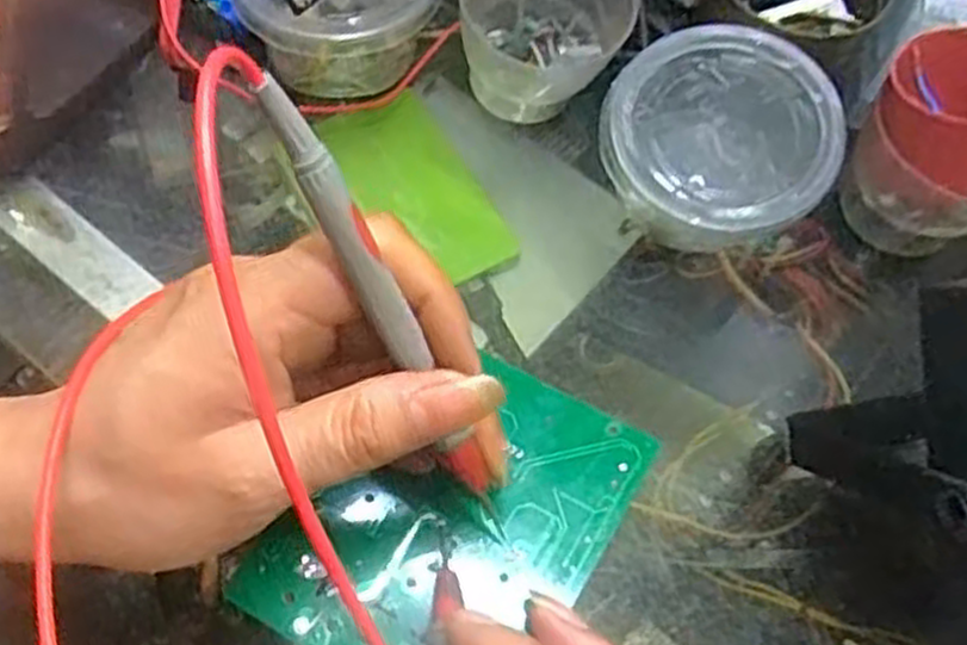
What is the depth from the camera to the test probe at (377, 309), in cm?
24.7
